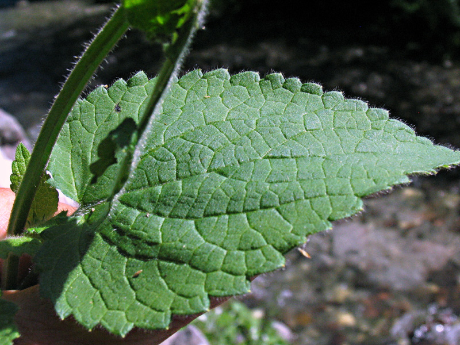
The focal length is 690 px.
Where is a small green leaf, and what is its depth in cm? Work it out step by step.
Position in the image: (43, 191)
Endpoints: (16, 148), (48, 218)
Size in pixels = √((48 − 16)² + (218 − 148)²) = 77 px
Actual size ≈ 2.0 cm
Depth = focal length × actual size / size in pixels = 690 × 2.0 / 77 = 17.9 cm
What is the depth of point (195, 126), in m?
0.170
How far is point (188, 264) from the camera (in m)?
0.151
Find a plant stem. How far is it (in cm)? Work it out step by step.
Position in the image: (54, 129)
Endpoints: (2, 285), (119, 7)
Size in pixels = √((119 − 2)² + (285 − 7)²) = 302 px
Actual size ≈ 6.4 cm
Depth = focal length × actual size / size in pixels = 690 × 6.4 / 302 = 14.6 cm
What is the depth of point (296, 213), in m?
0.148
